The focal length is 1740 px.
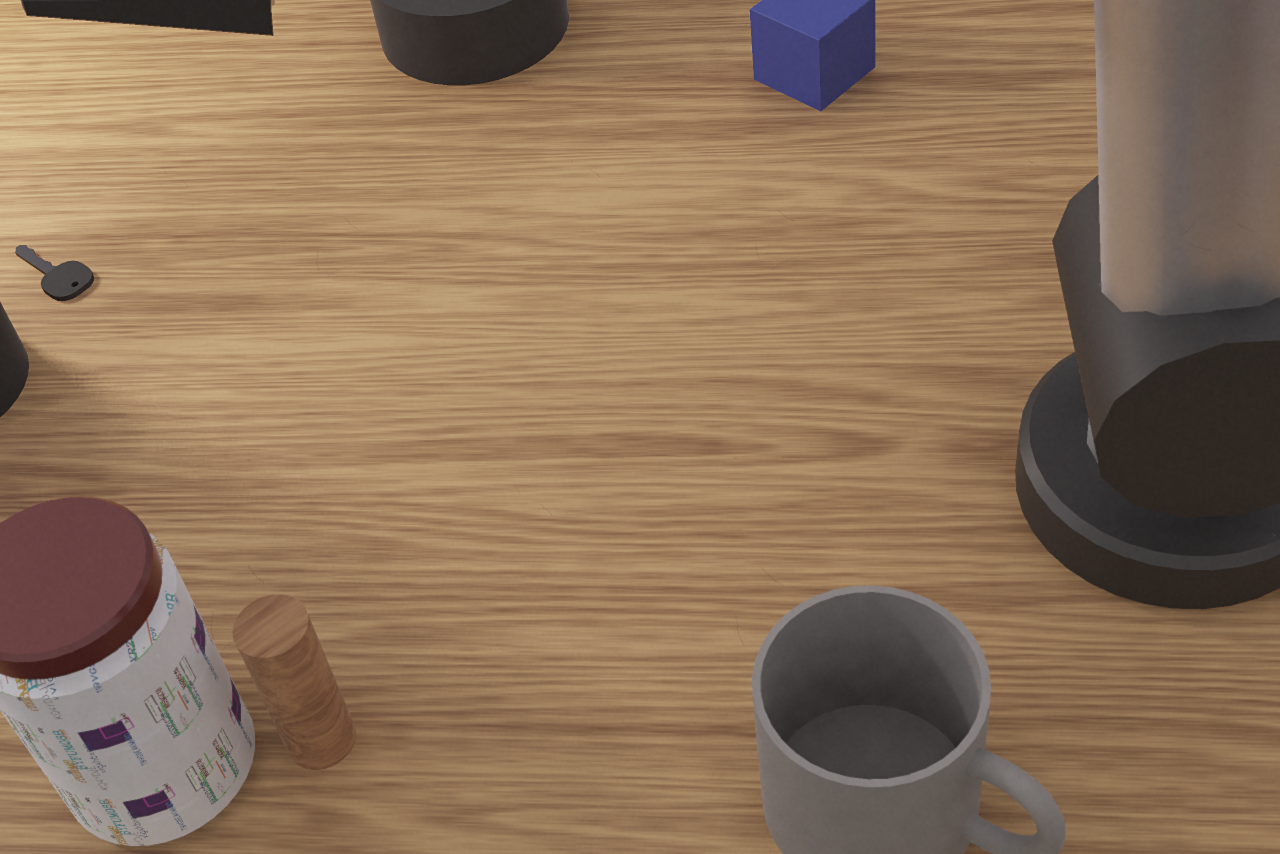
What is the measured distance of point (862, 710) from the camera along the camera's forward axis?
2.295 ft

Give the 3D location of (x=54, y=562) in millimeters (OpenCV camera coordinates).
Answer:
(-209, 48, 622)

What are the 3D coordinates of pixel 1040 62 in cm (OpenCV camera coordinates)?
(22.2, -20.2, 96.5)

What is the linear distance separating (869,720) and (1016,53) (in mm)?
444

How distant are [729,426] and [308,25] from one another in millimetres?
424

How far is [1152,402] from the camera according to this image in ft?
2.093

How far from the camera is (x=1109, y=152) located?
60.6 cm

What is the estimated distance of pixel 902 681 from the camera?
0.682 meters

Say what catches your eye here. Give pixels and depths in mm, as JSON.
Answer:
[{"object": "jar", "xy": [115, 674], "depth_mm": 611}, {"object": "block", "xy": [813, 46], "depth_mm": 925}]

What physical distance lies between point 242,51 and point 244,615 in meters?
0.493

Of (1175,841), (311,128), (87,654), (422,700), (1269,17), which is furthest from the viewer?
(311,128)

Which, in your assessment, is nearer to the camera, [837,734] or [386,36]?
[837,734]

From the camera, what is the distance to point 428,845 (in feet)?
2.242

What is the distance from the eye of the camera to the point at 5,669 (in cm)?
60.3

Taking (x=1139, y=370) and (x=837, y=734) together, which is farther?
(x=837, y=734)

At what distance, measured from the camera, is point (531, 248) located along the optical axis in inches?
35.66

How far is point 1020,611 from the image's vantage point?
0.728 m

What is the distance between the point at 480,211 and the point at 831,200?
186 millimetres
